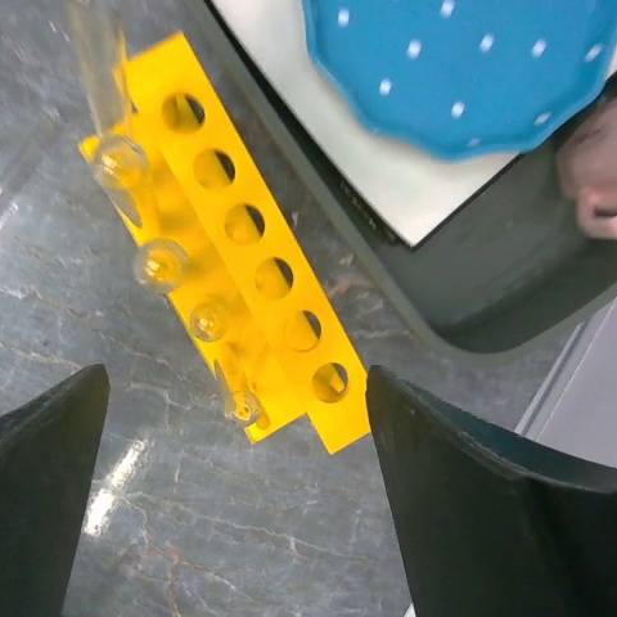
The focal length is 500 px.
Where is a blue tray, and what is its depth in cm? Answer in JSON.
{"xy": [458, 77], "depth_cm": 30.6}
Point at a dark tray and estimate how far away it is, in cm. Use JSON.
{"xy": [509, 275], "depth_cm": 37.0}
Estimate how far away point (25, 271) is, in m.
0.333
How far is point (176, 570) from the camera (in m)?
0.358
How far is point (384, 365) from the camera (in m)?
0.368
